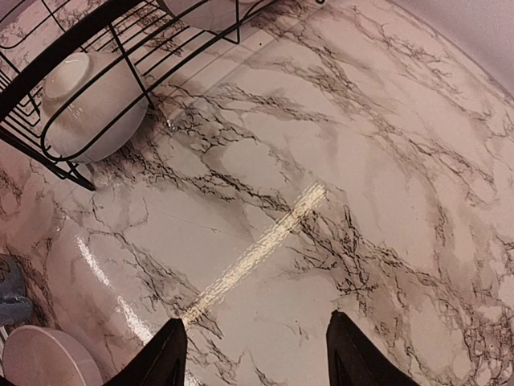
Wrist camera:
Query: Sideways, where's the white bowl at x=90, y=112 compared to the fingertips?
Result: For the white bowl at x=90, y=112: 14cm to the left.
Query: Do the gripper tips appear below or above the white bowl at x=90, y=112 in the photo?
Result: In the photo, the gripper tips are below the white bowl at x=90, y=112.
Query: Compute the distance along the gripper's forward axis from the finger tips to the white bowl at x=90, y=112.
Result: 14cm more.
